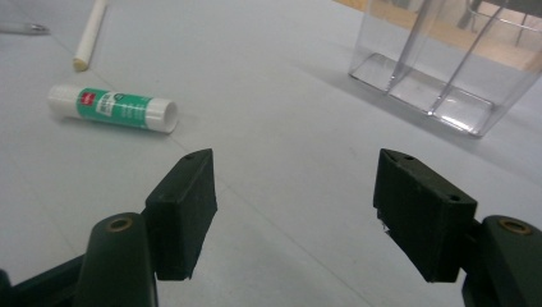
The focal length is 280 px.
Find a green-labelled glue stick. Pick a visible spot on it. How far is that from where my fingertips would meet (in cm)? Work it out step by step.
Where the fingertips would meet: pixel (292, 169), depth ≈ 11.2 cm
Green-labelled glue stick: pixel (113, 109), depth ≈ 20.6 cm
Forward = object depth - fingertip depth = 20.6 - 11.2 = 9.4 cm
Right of the fingertips ≈ -12.6 cm
Down from the fingertips ≈ -3.9 cm
Straight-line distance = √(forward² + right² + down²) = √(9.4² + (-12.6)² + (-3.9)²) = 16.2 cm
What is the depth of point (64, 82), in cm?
25.9
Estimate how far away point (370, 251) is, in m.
0.166
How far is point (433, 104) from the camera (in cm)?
23.3
